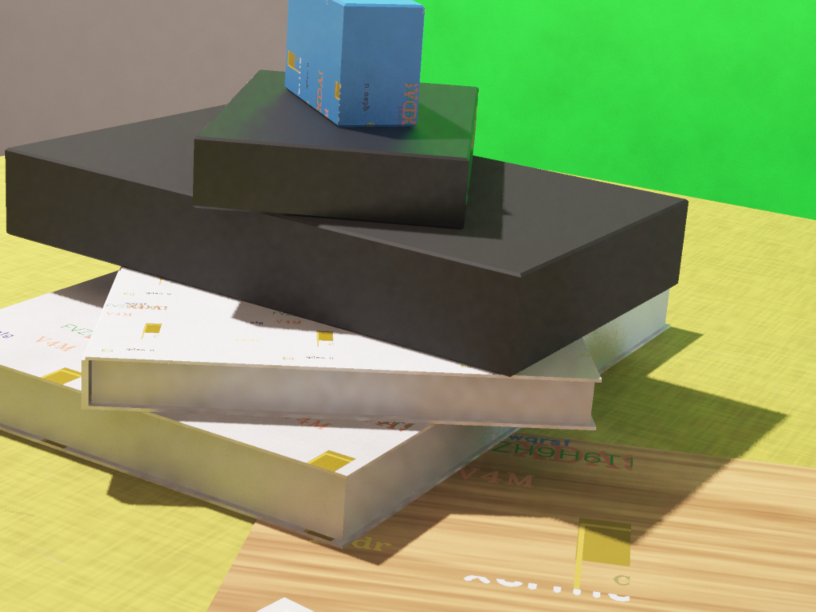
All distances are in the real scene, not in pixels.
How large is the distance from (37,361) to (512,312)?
146 millimetres

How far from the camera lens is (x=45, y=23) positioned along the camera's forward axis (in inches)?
147.03

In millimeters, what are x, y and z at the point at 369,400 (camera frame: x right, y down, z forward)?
(-11, 27, 436)

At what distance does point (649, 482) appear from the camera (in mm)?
461

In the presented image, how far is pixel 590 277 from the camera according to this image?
0.462 m

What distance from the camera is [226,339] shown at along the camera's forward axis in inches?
17.58

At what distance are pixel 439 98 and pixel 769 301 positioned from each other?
0.616 feet

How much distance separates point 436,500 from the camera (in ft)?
1.441

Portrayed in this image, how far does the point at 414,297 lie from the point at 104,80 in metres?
3.431

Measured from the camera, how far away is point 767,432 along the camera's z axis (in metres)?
0.506

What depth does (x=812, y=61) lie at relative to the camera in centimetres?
91.9

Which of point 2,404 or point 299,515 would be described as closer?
point 299,515

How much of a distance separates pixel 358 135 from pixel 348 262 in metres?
0.045

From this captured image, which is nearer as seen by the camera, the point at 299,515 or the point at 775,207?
the point at 299,515

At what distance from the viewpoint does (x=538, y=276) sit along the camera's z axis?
431 mm

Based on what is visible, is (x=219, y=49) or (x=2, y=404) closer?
(x=2, y=404)

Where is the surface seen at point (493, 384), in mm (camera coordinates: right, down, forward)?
(24, 22, 437)
